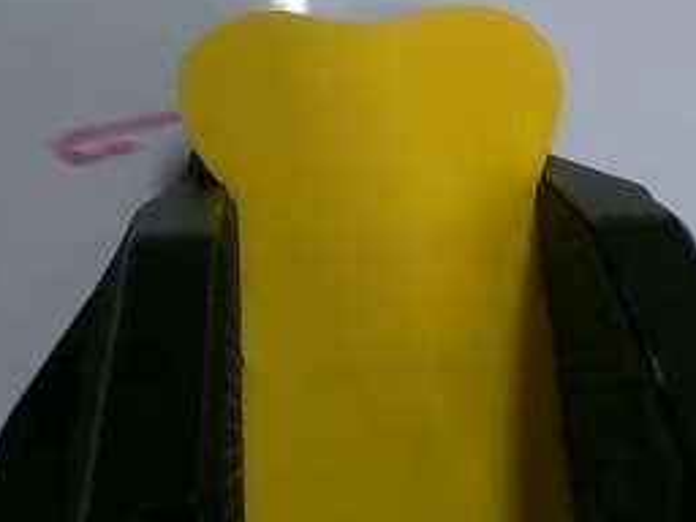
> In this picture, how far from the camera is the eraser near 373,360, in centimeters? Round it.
9 centimeters
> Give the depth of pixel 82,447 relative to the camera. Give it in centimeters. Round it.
7 centimeters
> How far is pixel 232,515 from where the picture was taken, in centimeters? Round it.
7 centimeters
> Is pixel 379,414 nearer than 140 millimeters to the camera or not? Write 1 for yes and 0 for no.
1
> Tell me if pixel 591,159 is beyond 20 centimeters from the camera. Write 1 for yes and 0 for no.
0
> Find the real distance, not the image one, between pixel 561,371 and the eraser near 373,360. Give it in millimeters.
16 millimeters
